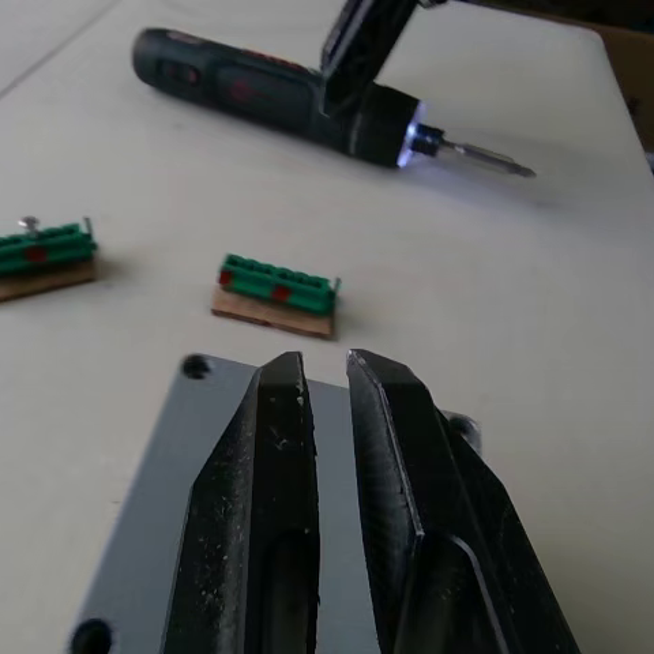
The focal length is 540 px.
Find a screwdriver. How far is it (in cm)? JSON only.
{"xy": [273, 91], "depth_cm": 28.8}
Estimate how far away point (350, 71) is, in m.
0.272
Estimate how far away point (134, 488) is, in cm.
11.9
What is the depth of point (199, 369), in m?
0.143
